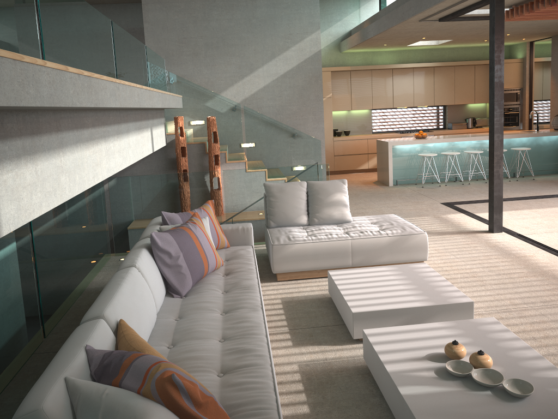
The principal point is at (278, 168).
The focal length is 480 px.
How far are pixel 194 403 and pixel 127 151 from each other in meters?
3.46

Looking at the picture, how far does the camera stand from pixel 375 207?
788 centimetres

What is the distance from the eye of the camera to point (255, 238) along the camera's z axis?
608cm

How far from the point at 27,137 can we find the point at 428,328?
265 cm

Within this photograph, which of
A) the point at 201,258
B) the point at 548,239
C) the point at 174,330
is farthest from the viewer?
the point at 548,239

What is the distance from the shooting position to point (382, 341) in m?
2.98

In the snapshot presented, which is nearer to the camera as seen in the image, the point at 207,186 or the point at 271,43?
the point at 207,186

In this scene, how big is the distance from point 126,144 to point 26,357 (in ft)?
7.02

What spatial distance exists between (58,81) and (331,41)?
10.3 meters

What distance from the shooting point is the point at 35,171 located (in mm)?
2601

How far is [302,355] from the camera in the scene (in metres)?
3.35

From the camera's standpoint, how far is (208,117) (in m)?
7.67

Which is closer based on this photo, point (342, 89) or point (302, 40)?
point (302, 40)

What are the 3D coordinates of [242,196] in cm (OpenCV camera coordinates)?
(-46, 34, 599)

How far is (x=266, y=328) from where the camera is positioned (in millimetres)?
2917

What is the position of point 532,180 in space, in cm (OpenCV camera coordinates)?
(506, 22, 960)

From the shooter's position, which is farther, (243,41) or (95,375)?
(243,41)

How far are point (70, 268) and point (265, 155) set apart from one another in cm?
417

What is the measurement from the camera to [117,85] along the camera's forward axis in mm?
3358

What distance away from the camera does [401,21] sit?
7.66 meters

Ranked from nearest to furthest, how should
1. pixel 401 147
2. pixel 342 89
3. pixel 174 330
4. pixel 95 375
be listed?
pixel 95 375, pixel 174 330, pixel 401 147, pixel 342 89

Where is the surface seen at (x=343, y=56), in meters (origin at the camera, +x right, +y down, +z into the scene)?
(1.59, -2.80, 11.99)

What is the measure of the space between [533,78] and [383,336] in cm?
1084
